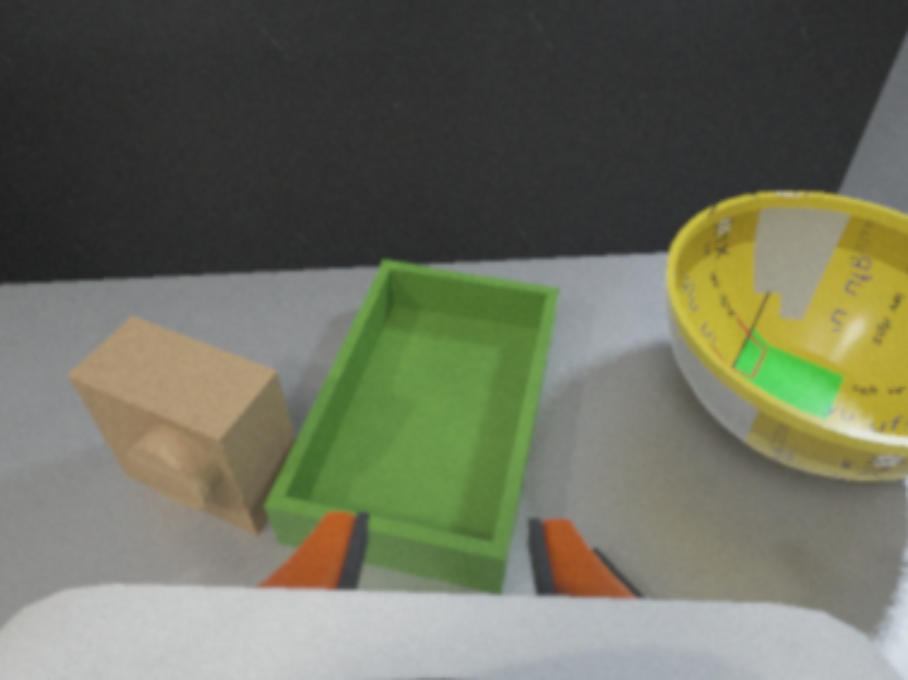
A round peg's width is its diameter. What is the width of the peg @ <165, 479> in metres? 0.041 m.
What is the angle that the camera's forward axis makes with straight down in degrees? 42 degrees.
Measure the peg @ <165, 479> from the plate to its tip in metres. 0.013 m.
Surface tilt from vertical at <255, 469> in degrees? 0 degrees.
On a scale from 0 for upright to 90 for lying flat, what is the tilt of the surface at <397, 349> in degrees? 90 degrees.
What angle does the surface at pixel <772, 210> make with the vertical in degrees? 7 degrees.
